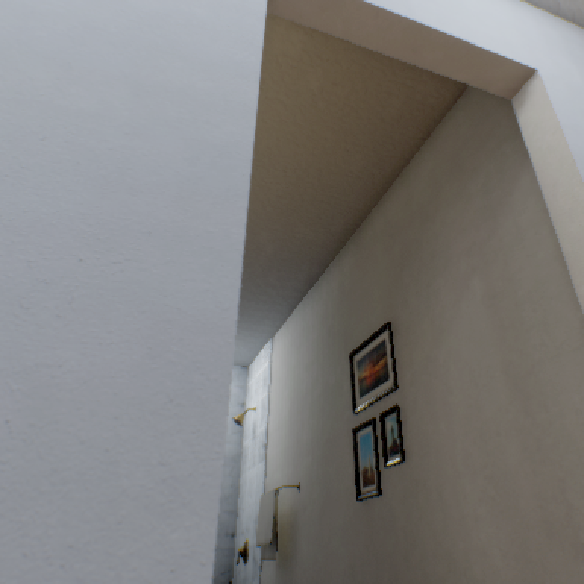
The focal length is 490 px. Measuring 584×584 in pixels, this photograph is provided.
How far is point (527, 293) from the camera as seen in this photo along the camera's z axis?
1.37m

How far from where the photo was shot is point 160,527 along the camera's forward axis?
0.53 metres

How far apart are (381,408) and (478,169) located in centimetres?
108

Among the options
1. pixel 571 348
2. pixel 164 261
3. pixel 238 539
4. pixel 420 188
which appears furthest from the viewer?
pixel 238 539

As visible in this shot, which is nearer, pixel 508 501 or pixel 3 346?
pixel 3 346

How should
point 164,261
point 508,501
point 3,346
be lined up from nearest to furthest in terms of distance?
point 3,346
point 164,261
point 508,501

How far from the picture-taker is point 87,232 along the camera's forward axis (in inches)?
25.2

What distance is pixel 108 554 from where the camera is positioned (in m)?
0.51

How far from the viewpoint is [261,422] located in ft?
12.9

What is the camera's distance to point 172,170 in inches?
28.4

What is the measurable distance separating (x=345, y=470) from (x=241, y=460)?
2155 mm

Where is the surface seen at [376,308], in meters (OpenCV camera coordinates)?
(0.41, 0.07, 2.31)

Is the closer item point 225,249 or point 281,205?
point 225,249

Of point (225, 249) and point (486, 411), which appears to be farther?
point (486, 411)

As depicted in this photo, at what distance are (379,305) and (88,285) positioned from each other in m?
1.80

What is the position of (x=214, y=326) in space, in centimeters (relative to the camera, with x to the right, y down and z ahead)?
(-10, 4, 64)

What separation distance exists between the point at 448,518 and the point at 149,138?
4.81 ft

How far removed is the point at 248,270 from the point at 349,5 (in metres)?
2.11

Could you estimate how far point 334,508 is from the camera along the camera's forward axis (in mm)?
2436

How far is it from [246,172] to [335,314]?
2.10 meters

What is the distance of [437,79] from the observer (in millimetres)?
1783

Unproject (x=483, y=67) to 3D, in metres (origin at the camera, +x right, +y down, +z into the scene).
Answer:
(0.55, -0.65, 1.29)

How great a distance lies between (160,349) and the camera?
0.60 metres
